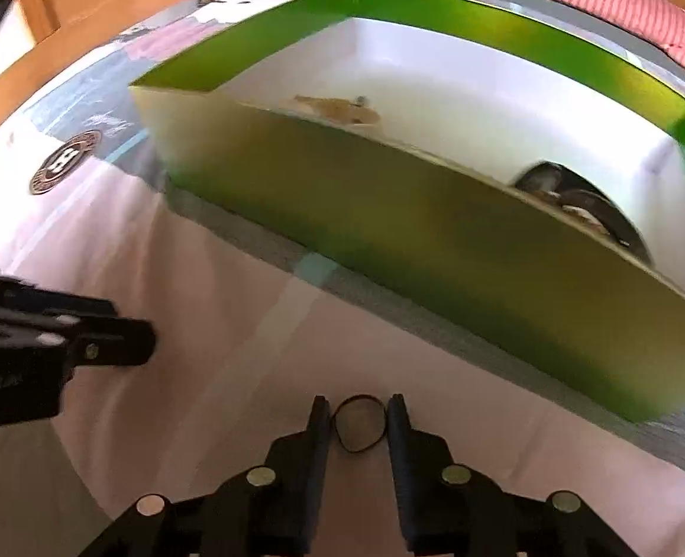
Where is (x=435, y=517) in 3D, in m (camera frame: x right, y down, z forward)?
(0.019, 0.049, 0.062)

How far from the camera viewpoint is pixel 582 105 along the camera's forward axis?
197 millimetres

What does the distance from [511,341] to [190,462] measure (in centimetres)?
12.8

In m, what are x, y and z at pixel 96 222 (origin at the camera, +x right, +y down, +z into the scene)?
(-0.154, -0.039, 0.188)

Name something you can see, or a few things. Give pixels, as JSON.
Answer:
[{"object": "thin dark ring", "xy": [359, 425]}]

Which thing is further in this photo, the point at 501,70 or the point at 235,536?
the point at 501,70

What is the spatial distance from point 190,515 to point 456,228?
0.331ft

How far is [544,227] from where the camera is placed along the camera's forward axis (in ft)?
0.259

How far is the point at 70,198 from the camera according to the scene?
0.684ft

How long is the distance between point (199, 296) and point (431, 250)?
0.332ft

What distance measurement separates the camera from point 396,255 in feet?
0.417

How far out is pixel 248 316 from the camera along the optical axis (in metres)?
0.146

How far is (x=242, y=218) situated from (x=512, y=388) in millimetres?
144

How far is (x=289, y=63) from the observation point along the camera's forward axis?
22.5 cm

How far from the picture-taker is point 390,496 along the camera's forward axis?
106 millimetres

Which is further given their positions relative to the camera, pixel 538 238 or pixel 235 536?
pixel 538 238

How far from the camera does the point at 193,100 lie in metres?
0.120

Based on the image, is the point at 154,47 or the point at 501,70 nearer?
the point at 501,70
